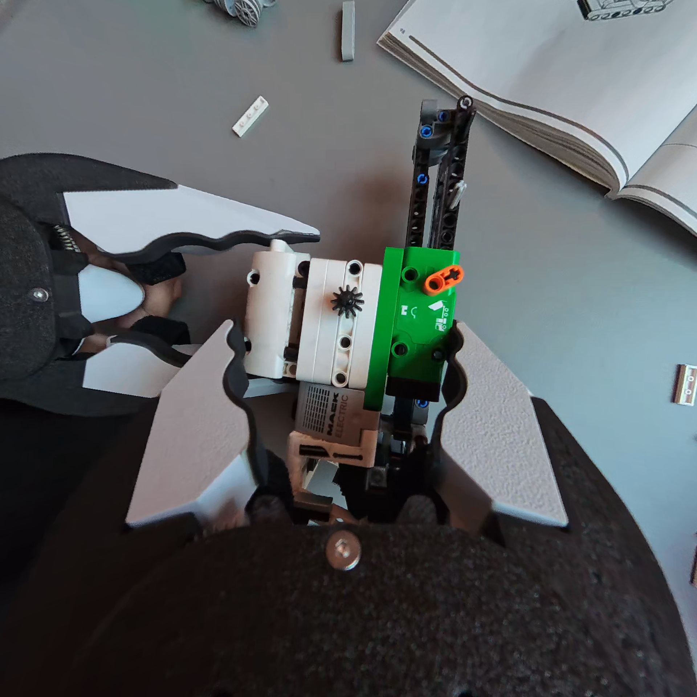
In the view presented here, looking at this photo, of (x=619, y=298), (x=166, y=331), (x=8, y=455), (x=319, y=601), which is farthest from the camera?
(x=8, y=455)

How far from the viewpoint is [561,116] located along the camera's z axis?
17.3 cm

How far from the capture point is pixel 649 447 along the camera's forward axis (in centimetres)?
18.0

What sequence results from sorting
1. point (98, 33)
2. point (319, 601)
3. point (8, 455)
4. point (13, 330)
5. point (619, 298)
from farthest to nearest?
1. point (98, 33)
2. point (8, 455)
3. point (619, 298)
4. point (13, 330)
5. point (319, 601)

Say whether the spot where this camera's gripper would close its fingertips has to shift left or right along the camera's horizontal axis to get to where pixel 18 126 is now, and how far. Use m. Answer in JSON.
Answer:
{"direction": "left", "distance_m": 0.281}

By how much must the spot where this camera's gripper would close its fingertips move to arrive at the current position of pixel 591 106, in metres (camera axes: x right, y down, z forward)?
(0.142, -0.125, 0.018)

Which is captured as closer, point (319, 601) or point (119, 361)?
point (319, 601)

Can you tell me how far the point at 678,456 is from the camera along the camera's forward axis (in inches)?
7.00

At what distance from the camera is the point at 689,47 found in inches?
6.44

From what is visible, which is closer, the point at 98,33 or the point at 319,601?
the point at 319,601

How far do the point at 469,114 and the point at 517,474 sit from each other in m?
0.156

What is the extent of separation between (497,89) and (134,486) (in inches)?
10.89

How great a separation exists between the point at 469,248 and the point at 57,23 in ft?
1.277

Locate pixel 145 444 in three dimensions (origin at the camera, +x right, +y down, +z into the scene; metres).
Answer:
(-0.050, 0.024, 0.072)

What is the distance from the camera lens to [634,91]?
16.7 cm

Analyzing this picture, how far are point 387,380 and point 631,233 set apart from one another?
0.191 m

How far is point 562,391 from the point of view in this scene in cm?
18.8

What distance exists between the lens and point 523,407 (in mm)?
82

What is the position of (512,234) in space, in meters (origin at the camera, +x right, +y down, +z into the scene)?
(0.109, -0.076, 0.194)

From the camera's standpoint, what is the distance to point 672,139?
0.572ft

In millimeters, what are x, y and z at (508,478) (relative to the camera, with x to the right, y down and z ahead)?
(35, 29, 65)

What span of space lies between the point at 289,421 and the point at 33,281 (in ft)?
0.489

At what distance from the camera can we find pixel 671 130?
0.173m

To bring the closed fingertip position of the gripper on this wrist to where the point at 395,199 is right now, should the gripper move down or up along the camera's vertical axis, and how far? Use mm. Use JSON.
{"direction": "up", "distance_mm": 89}

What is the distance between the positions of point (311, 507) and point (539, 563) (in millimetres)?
93

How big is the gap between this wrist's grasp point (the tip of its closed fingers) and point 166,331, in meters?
0.100

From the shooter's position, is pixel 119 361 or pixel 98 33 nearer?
pixel 119 361
